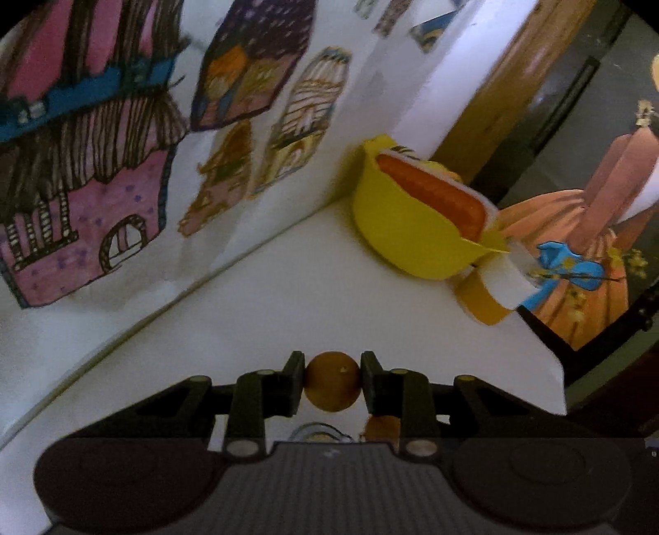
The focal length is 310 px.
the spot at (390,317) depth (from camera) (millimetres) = 300
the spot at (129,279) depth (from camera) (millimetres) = 116
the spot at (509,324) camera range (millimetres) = 425
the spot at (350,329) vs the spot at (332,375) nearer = spot at (332,375)
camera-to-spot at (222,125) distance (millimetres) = 104
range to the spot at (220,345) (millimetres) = 196
